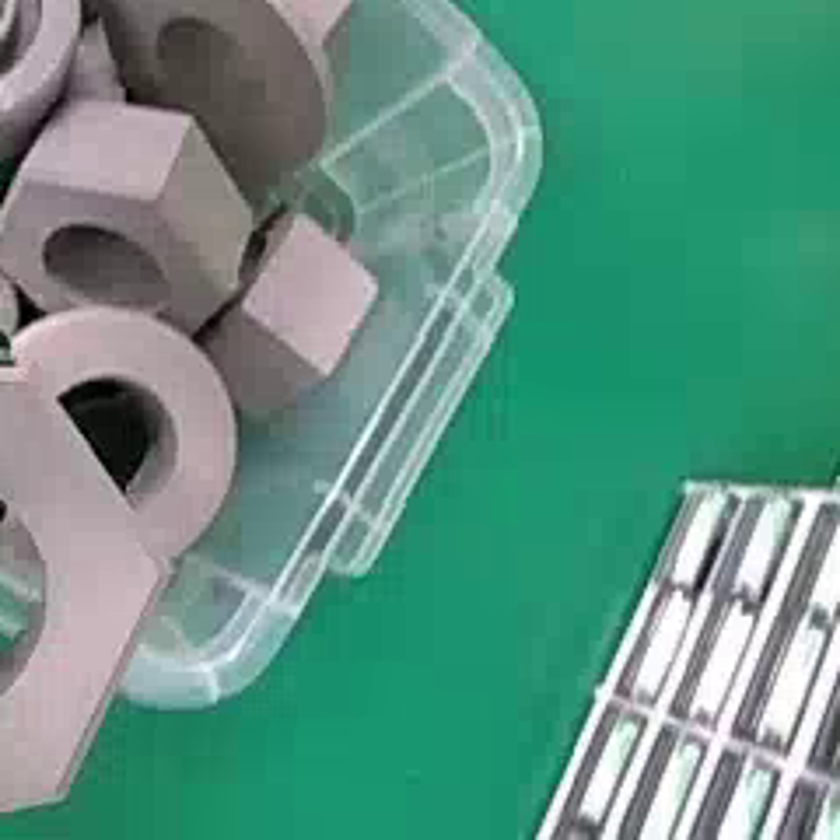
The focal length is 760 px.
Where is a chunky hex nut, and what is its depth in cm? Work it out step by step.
Pixel: (113, 166)
Edges: (8, 195), (246, 231)
Size in the image = √((246 - 8)² + (231 - 195)²) = 241 px
Actual size ≈ 8.9 cm
Depth = focal length · actual size / size in the image = 760 · 8.9 / 241 = 28.1 cm
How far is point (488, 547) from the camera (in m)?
0.474
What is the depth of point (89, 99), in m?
0.299
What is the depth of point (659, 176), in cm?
54.4
